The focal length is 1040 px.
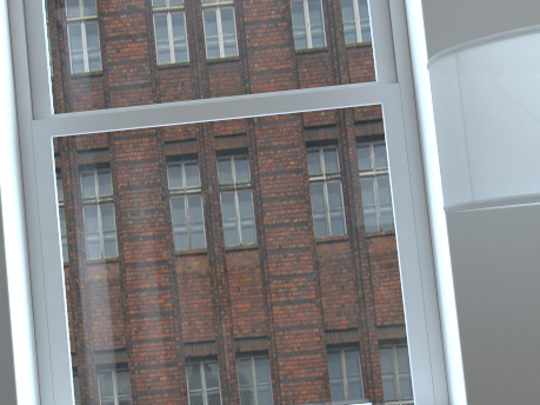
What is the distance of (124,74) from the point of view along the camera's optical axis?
12.4ft

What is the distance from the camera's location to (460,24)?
135 inches

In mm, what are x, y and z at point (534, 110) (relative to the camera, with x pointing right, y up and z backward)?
(553, 195, -2223)

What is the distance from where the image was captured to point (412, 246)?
3.72m

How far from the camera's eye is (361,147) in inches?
147

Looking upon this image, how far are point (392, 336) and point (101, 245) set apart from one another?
42.4 inches

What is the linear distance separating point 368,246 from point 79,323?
3.49 feet

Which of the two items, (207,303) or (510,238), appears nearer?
(510,238)

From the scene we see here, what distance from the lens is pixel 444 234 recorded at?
11.3ft

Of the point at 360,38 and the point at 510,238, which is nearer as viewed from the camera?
the point at 510,238

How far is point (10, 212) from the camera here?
3488mm

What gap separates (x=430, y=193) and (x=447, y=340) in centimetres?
50

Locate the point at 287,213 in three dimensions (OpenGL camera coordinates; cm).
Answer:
(6, -4, -373)

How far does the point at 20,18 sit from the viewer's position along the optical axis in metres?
3.74

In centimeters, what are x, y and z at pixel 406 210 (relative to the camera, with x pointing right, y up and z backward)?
(48, -3, -373)

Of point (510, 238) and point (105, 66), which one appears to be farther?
point (105, 66)

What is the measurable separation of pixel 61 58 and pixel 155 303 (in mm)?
959

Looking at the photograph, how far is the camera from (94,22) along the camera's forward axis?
3784 mm

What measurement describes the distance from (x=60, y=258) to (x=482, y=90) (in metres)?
1.91

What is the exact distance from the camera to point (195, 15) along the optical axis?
12.4 ft

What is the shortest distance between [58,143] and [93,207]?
0.88 ft
